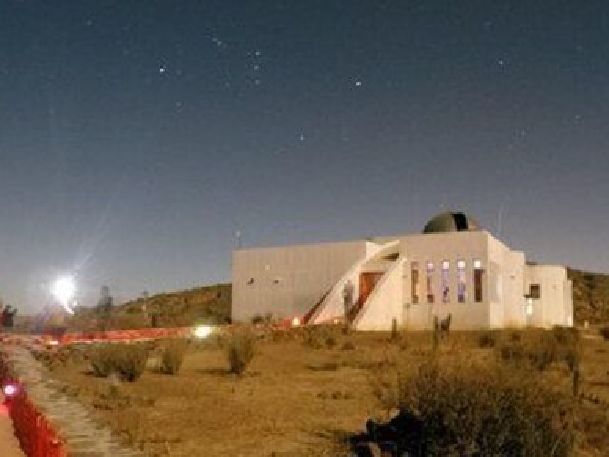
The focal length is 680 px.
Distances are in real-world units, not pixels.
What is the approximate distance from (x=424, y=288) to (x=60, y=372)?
17.7 meters

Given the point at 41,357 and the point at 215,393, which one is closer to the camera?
the point at 215,393

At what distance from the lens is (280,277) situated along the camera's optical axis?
32349 mm

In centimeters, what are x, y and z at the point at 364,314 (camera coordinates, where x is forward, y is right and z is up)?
(2476, 229, -318)

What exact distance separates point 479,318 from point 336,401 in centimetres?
1775

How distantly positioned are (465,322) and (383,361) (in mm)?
13416

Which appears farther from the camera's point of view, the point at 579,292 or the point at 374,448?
the point at 579,292

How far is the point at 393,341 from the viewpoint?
18.4m

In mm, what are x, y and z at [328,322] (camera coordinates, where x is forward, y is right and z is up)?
(25458, 1019, -3534)

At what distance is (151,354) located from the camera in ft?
50.7

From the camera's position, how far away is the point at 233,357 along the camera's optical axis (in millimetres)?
12190

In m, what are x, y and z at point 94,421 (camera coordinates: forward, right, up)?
(6.05, -1.70, -1.62)

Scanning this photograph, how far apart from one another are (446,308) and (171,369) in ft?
52.2

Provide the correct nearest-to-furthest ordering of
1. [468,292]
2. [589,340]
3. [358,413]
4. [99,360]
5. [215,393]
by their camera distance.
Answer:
1. [358,413]
2. [215,393]
3. [99,360]
4. [589,340]
5. [468,292]

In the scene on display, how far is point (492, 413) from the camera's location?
17.2 feet

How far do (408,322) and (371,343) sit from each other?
791 centimetres

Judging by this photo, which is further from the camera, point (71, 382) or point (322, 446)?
point (71, 382)

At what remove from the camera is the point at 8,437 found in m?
7.86

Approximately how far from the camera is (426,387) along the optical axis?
5743 millimetres

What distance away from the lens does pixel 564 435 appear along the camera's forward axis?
5285 mm

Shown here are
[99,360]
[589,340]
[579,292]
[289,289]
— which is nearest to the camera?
[99,360]

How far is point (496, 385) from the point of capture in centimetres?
557

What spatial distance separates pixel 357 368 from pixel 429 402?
7.32 metres
